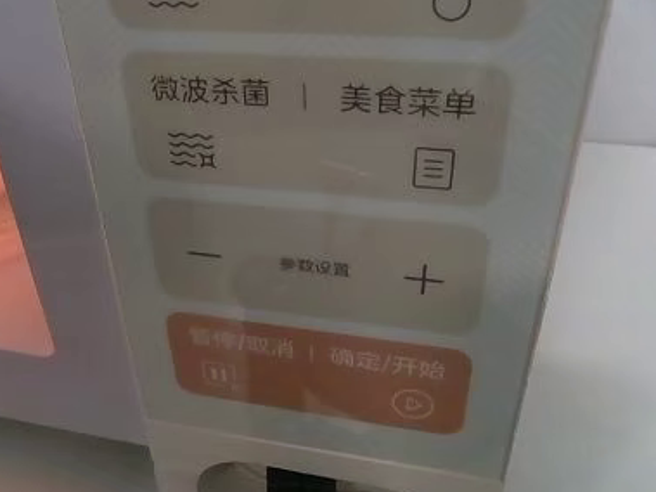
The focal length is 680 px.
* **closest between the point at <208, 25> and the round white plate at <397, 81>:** round white plate not found
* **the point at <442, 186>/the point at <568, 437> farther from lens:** point at <568, 437>
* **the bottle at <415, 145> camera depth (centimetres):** bottle not visible
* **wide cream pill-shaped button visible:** Y
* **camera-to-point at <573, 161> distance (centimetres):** 10
